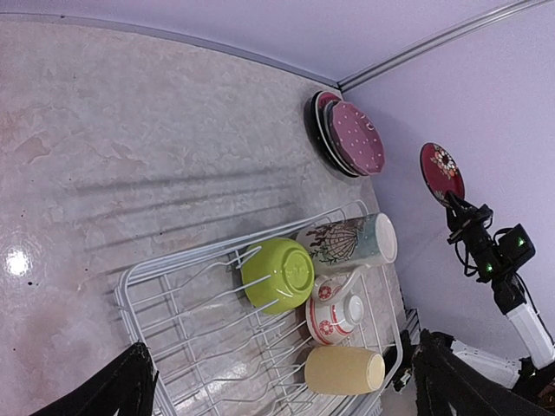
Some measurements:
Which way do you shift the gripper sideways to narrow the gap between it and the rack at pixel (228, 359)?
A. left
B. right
A
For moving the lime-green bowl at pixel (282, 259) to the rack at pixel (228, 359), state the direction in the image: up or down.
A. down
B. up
A
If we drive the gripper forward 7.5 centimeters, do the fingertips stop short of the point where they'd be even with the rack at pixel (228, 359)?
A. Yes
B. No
A
